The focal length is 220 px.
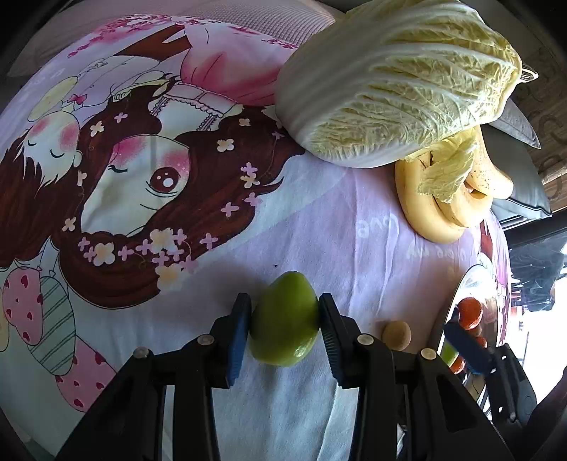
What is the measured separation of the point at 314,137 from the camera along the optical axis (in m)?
0.131

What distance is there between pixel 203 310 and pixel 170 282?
2.5 centimetres

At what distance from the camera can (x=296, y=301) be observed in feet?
0.337

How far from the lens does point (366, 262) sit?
156mm

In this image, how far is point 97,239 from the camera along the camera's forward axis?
0.100 meters

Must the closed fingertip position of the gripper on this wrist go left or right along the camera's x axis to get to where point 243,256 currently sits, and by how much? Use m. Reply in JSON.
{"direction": "left", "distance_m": 0.023}

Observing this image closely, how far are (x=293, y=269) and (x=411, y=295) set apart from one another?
0.394 feet

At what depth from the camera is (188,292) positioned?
0.373 ft

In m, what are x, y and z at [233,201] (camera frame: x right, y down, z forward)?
(-0.031, -0.027, 0.133)

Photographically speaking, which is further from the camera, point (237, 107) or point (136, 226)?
point (237, 107)

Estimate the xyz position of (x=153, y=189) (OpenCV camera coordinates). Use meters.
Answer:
(-0.082, -0.034, 0.117)

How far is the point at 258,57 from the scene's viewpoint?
0.175 meters

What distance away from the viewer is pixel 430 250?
195 mm

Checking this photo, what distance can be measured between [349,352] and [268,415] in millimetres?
88

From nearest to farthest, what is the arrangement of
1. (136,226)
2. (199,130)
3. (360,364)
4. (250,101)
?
1. (360,364)
2. (136,226)
3. (199,130)
4. (250,101)

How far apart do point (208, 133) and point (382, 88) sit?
11.7 centimetres

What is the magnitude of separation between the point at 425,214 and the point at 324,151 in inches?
4.34

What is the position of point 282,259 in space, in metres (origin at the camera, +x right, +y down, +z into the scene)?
(0.000, 0.010, 0.136)

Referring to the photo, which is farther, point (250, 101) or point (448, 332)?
point (250, 101)

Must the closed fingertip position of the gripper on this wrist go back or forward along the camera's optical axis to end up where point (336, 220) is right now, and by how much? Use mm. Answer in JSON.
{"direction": "forward", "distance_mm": 24}

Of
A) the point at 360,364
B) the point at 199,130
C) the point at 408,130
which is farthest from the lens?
the point at 199,130

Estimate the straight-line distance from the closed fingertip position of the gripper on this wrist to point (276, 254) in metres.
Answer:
0.029

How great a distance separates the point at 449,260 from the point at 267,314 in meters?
0.231

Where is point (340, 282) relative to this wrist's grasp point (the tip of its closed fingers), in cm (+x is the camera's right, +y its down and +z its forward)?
(4.0, -0.8, 1.5)

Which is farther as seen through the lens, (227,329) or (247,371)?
(247,371)

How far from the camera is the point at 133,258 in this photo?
0.348 ft

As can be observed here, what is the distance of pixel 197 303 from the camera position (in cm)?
11.4
